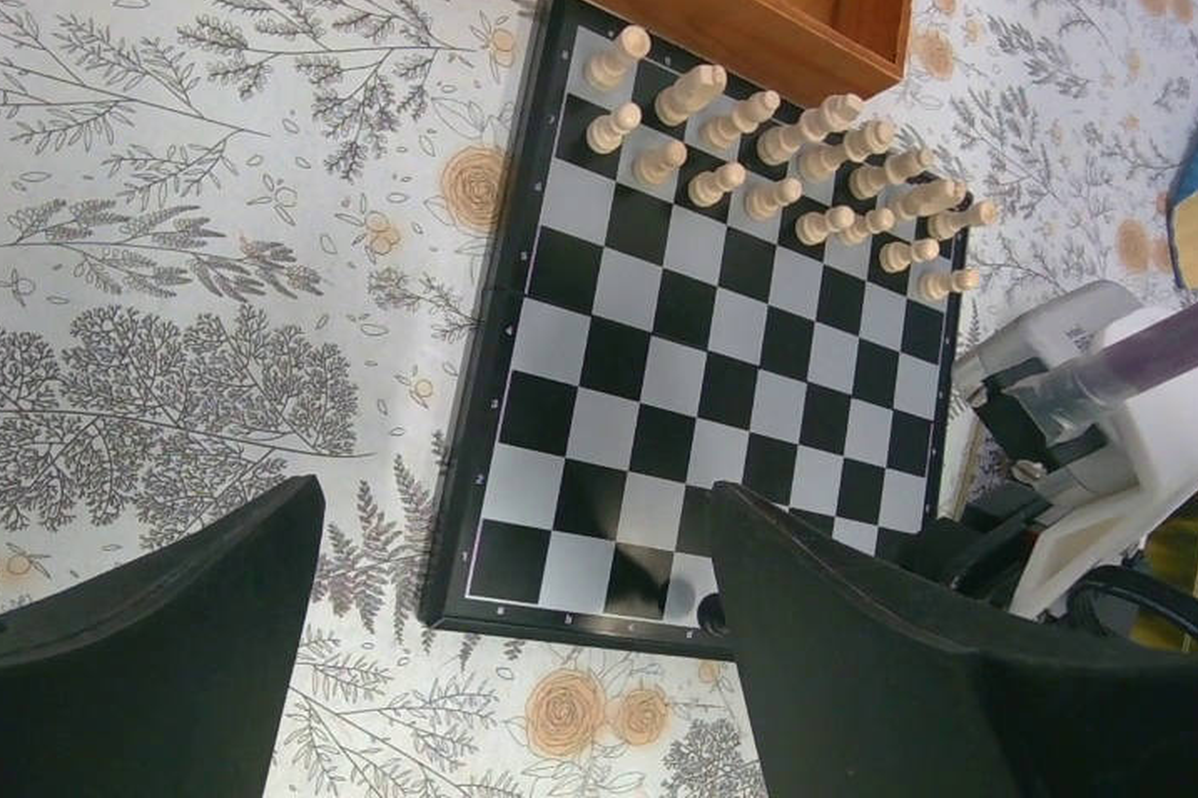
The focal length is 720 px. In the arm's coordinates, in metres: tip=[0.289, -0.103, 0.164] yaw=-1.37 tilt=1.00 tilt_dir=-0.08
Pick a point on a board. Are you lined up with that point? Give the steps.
Board: pixel (699, 354)
Where the gripper would land if lowered straight down: (370, 477)
Offset right in the image ≈ 0.149 m
Offset up in the image ≈ 0.056 m
Image right, in the arm's axes = (cos(yaw), sin(yaw)) = (cos(-1.37), sin(-1.37)) = (0.199, -0.980)
Image up, in the arm's axes = (-sin(yaw), cos(yaw)) = (0.980, 0.199)
Move = offset right × image right + offset up × image up = 0.149 × (0.199, -0.980) + 0.056 × (0.980, 0.199) = (0.085, -0.135) m
Target = tip + move = (0.289, -0.103) + (0.085, -0.135) = (0.374, -0.238) m
Length of the move = √(0.085² + (-0.135)²) = 0.160 m
Lined up (within 0.02 m)? 0.160 ≥ 0.02, so no
